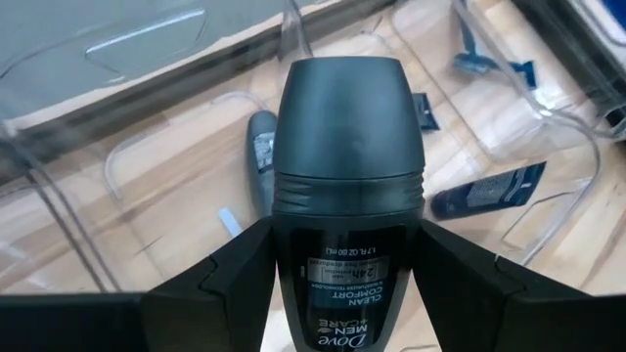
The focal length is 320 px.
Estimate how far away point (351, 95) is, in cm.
8.1
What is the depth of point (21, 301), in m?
0.04
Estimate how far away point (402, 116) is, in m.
0.09
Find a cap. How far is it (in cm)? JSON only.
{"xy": [349, 108], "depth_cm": 8.0}
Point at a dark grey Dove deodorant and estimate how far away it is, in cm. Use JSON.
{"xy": [347, 185], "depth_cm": 8.0}
